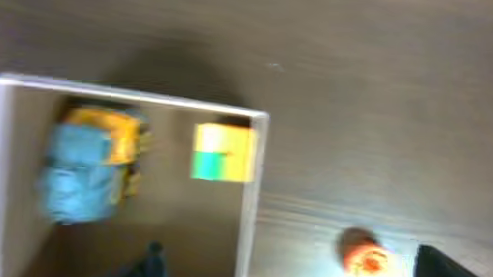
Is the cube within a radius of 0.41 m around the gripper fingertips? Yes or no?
Yes.
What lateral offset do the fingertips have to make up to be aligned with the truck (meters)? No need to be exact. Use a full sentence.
The off-center distance of the truck from the gripper centerline is 0.16 m to the left.
